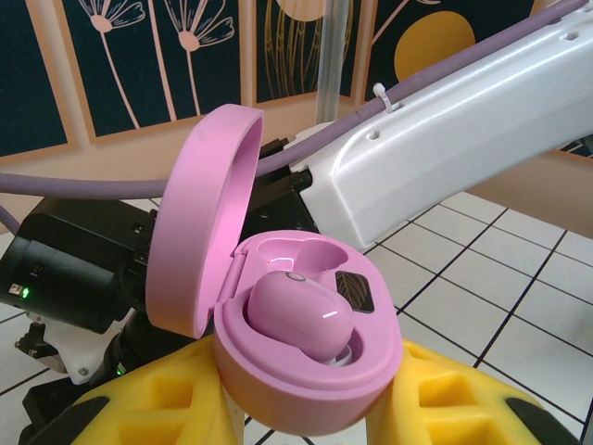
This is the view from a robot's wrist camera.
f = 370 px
Looking through the camera, the case at (315, 413) is about 63 millimetres away.
The additional distance from the camera to the point at (496, 219), beyond the point at (112, 355), is 436 millimetres.
The estimated distance from the case at (315, 413) to the point at (112, 355) is 204 millimetres.
The depth of the point at (224, 297) is 79 millimetres.
